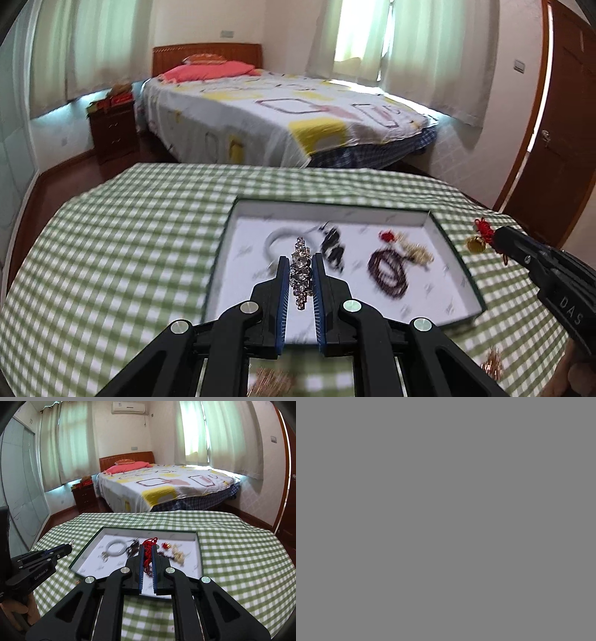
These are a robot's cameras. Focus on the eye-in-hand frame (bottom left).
<question>Work out whether pixel (149, 460) or pixel (178, 478) is the more distant one.</question>
<answer>Pixel (149, 460).</answer>
<question>checking depth order, pixel (233, 584) or pixel (242, 483) nearer the camera?</question>
<answer>Pixel (233, 584).</answer>
<question>need distance pixel (242, 483) to pixel (74, 442)
(Unit: cm)</question>
<answer>307.8 cm.</answer>
<question>Next, the distance between pixel (178, 478) and pixel (72, 599). (Unit: cm)</question>
<answer>98.4 cm.</answer>
<question>What's the distance to pixel (74, 442) from the camera position? (Unit: cm)</question>
<answer>158.1 cm.</answer>
<question>is pixel (72, 599) nearer to camera compared to pixel (106, 429)
(Y/N)</question>
<answer>Y.</answer>
<question>How far is pixel (106, 429) from pixel (149, 460)? (Unit: cm)</question>
<answer>135.4 cm.</answer>
